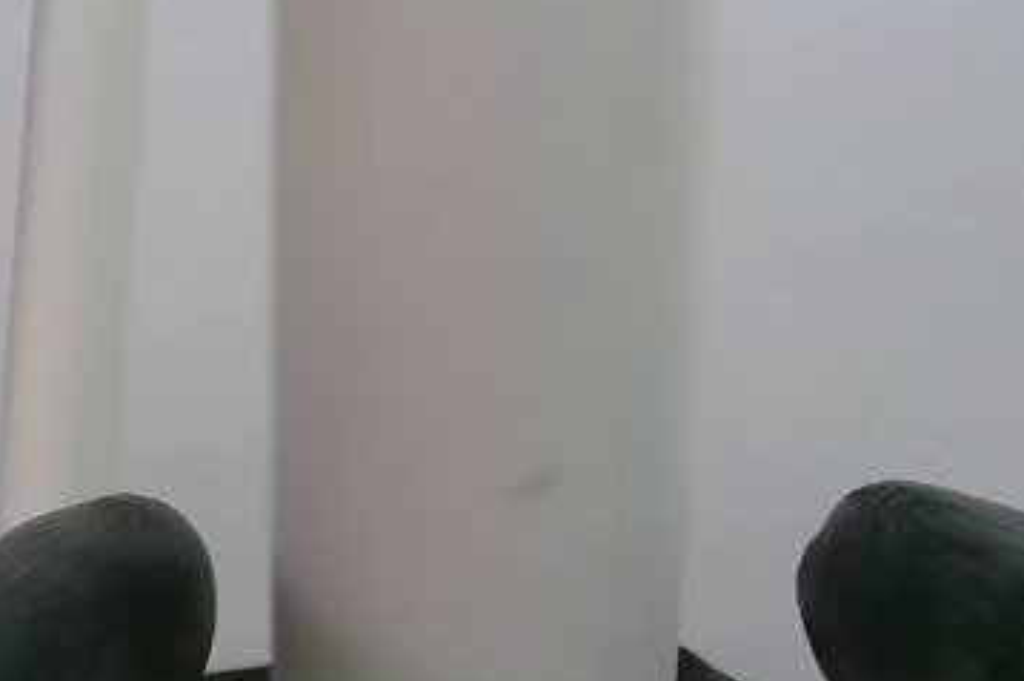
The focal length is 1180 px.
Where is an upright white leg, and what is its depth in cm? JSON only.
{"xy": [490, 373], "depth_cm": 8.5}
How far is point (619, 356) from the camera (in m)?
0.086
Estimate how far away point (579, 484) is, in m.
0.087
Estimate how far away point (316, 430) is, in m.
0.092
